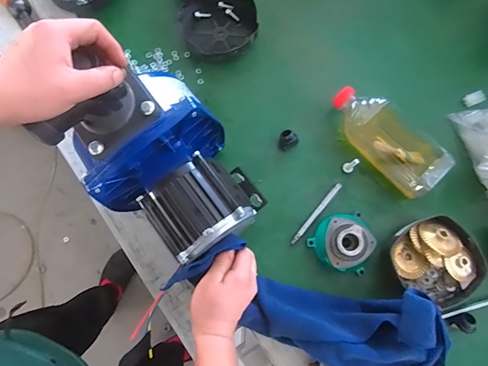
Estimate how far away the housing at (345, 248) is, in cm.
60.6
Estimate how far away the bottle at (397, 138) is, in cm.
62.9
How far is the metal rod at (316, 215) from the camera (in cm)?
63.4
